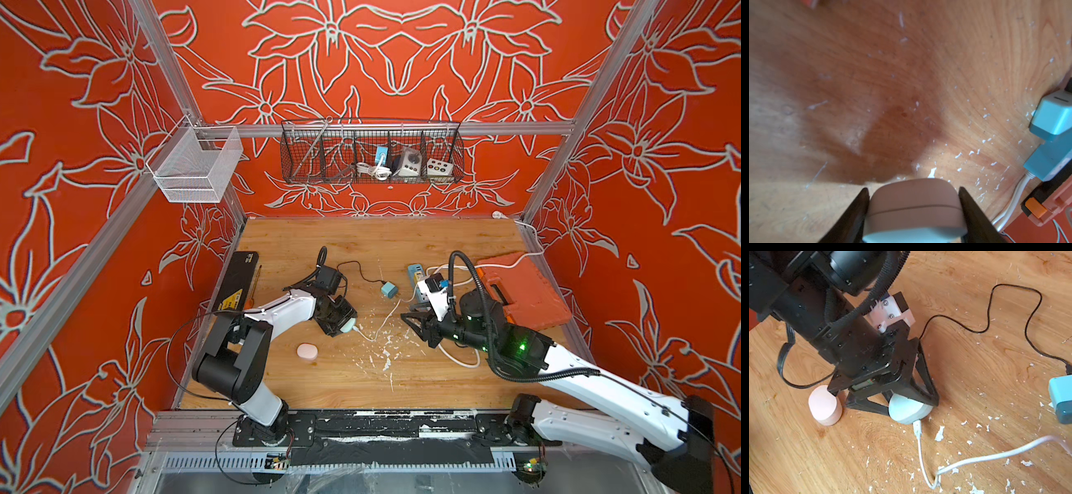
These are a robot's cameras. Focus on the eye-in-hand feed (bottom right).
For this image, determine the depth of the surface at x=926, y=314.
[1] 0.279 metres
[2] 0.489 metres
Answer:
[2]
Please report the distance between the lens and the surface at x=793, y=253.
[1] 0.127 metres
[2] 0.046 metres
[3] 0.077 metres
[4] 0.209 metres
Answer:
[4]
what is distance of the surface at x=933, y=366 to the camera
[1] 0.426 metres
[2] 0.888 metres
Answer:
[1]
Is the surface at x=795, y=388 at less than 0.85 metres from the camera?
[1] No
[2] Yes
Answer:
[2]
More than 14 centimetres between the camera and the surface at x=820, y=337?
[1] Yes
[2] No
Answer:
[1]
